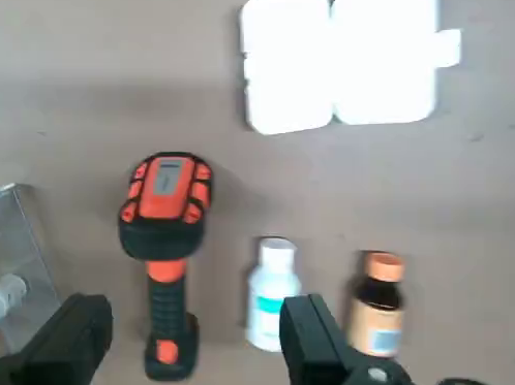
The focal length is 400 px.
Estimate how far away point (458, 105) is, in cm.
34.4
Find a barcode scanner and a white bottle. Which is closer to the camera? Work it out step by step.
Barcode scanner: at (162, 246), depth ≈ 28.8 cm
White bottle: at (273, 293), depth ≈ 35.3 cm
Comparison: 28.8 < 35.3
Closer to the camera: barcode scanner
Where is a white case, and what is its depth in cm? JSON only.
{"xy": [339, 57], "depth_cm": 32.4}
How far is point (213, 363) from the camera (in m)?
0.422
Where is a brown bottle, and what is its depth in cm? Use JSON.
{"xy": [376, 305], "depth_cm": 35.6}
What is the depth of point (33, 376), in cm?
9.8
